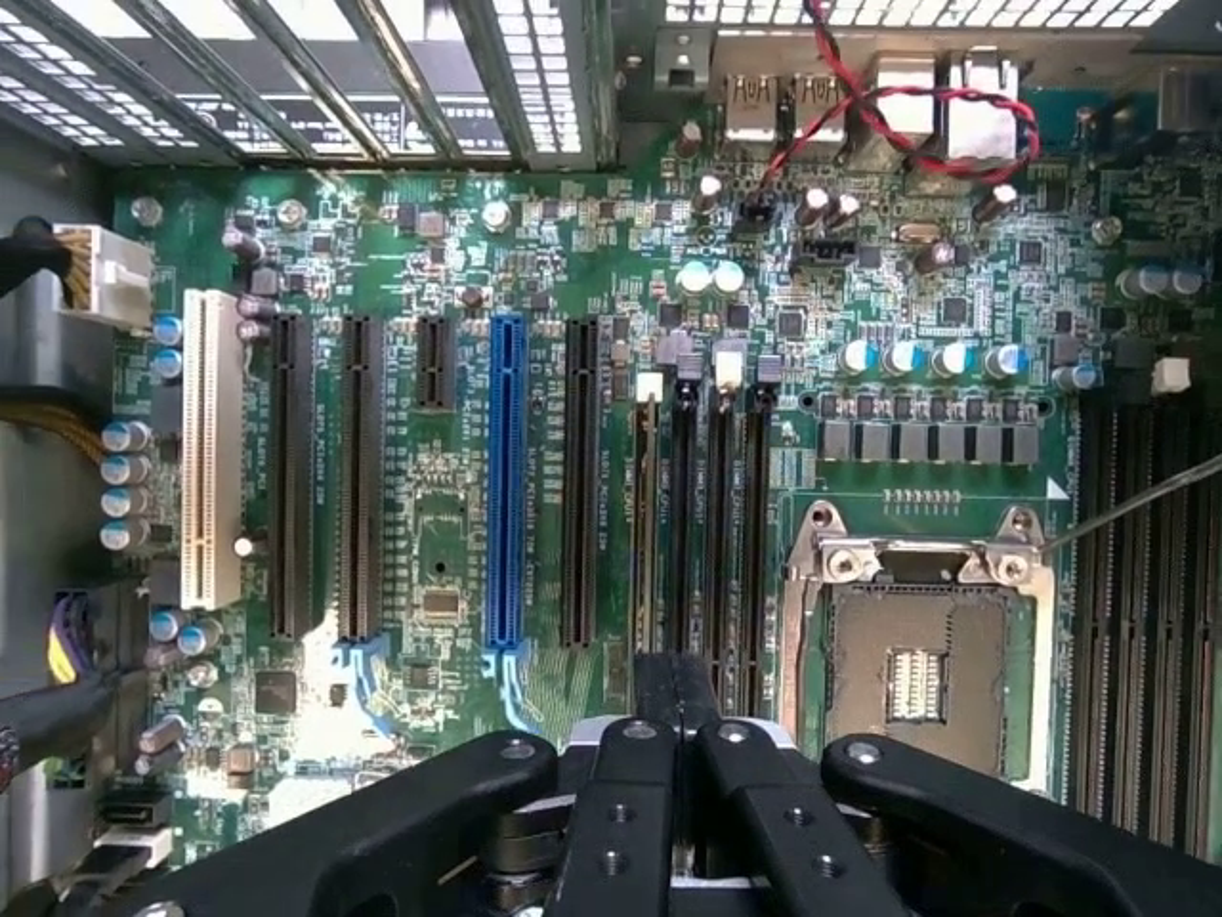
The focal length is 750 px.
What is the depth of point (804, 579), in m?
0.211
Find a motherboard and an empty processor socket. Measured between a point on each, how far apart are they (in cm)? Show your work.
Motherboard: pixel (476, 266), depth: about 21.4 cm
Empty processor socket: pixel (917, 669), depth: about 21.1 cm
Offset across the image: about 16.9 cm
Depth offset = 21.4 - 21.1 = 0.3 cm
Distance = sqrt(offset across the image^2 + depth offset^2) = sqrt(16.9^2 + 0.3^2) = 16.9 cm
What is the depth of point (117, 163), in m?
0.212
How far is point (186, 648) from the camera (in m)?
0.209
